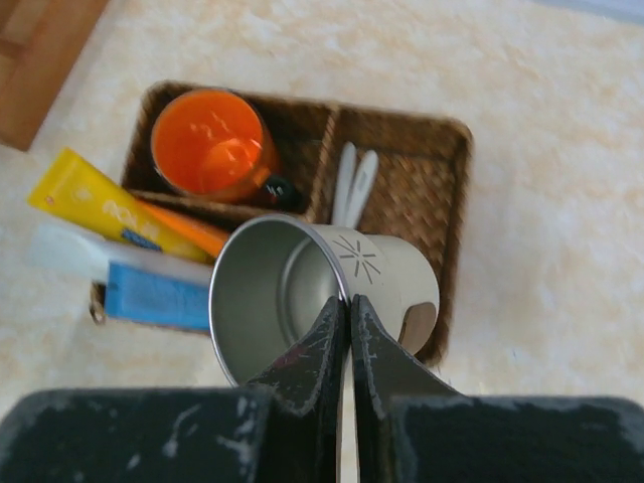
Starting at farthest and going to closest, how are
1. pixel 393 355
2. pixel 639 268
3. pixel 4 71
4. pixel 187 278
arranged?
pixel 4 71
pixel 639 268
pixel 187 278
pixel 393 355

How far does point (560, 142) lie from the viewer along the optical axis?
15.39 inches

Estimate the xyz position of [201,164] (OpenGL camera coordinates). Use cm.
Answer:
(-10.6, 6.9, -39.9)

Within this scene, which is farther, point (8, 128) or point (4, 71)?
point (4, 71)

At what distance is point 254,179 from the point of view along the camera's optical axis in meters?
0.333

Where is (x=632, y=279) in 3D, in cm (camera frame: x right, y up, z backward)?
(27.4, -3.3, -35.7)

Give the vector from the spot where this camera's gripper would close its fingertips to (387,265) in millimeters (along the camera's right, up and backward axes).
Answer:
(17, 12, -26)

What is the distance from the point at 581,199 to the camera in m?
0.378

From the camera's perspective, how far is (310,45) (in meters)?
0.443

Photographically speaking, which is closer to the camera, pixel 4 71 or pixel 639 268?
pixel 639 268

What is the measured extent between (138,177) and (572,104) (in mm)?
396

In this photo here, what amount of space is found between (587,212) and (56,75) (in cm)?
52.8

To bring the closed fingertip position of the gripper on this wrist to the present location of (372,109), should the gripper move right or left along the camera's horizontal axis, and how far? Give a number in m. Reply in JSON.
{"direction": "right", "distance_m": 0.030}

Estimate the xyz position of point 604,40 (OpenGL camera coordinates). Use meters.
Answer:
(0.281, 0.200, -0.407)

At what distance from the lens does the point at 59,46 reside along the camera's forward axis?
447 millimetres

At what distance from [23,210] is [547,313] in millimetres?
498

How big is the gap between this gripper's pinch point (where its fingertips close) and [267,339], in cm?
6.5

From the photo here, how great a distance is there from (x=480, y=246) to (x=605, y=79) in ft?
0.689

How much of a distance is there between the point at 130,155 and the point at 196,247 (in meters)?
0.087

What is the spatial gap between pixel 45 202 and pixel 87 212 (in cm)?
2.4

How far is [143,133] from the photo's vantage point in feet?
1.178

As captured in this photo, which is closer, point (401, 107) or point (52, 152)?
point (401, 107)

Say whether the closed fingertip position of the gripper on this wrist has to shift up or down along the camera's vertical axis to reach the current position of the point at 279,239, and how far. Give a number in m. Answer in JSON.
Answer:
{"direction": "up", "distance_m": 0.022}

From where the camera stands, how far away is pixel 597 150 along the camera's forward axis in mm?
385

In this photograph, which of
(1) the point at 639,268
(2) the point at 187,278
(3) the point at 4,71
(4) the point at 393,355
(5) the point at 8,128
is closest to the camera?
(4) the point at 393,355

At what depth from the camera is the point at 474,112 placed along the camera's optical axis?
0.407 m

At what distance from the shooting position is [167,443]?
0.032 meters
